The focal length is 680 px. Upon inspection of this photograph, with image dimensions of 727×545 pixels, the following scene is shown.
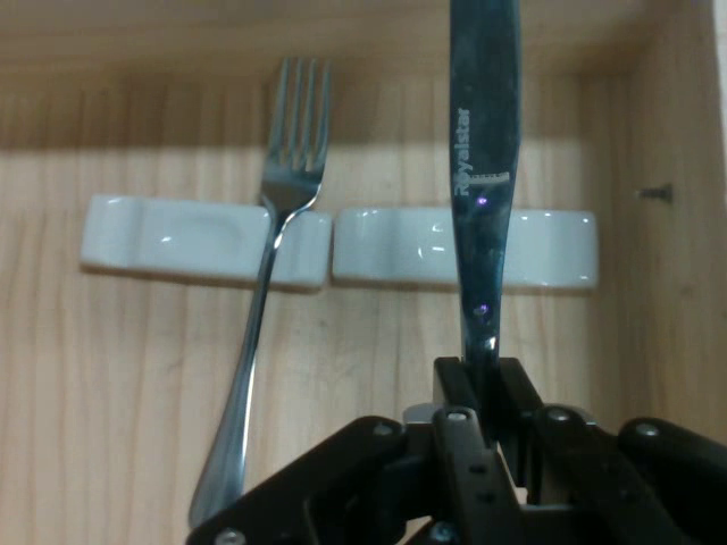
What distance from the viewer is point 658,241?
0.929 ft

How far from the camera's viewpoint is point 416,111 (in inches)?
12.72

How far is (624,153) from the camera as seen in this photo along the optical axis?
1.020ft

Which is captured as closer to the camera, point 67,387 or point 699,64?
point 699,64

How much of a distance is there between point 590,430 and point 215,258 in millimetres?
215

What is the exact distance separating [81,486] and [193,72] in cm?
19.6

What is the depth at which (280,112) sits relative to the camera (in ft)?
1.057

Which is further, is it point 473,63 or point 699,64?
point 699,64

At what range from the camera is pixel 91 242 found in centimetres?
32.0

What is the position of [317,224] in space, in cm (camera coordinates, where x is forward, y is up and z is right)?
(31.0, 2.2, -2.1)

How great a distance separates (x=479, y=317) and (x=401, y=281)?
132 millimetres

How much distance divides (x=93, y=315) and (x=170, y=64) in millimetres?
122

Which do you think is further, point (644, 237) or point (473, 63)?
point (644, 237)

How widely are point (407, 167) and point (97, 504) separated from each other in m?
0.206

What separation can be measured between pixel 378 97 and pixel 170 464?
0.194 meters

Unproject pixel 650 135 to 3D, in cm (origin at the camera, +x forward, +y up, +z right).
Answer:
(29.5, 5.8, 12.2)

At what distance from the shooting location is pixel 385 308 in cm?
30.9

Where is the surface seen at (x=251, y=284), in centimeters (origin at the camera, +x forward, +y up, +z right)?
(31.4, -0.6, -5.2)

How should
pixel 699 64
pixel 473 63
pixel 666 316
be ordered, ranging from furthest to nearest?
pixel 666 316
pixel 699 64
pixel 473 63

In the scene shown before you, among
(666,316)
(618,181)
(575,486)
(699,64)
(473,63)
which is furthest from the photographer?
(618,181)

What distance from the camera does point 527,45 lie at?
301mm

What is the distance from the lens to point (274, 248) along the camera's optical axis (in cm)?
30.9

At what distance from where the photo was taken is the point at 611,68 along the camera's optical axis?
31.5 centimetres
